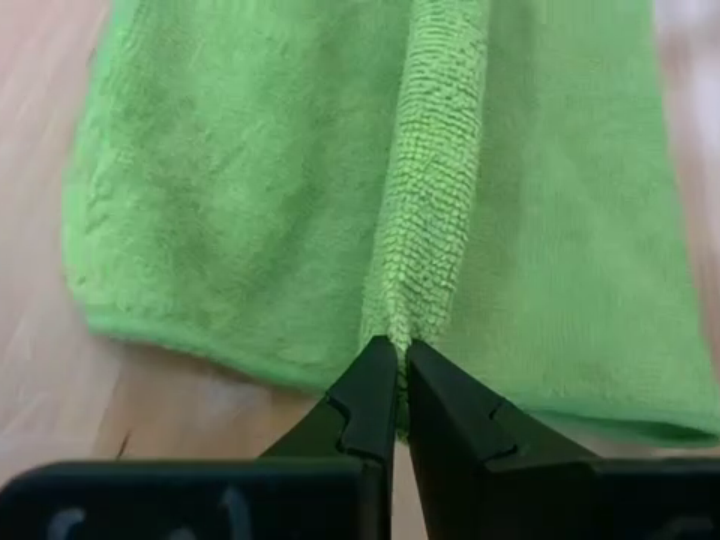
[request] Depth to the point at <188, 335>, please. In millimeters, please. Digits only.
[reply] 107
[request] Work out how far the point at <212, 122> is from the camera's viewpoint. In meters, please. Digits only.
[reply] 0.127
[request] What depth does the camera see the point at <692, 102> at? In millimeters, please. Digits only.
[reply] 231
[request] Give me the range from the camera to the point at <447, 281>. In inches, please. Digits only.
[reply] 4.7
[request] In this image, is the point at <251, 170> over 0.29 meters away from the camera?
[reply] No
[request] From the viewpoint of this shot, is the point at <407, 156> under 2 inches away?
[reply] No
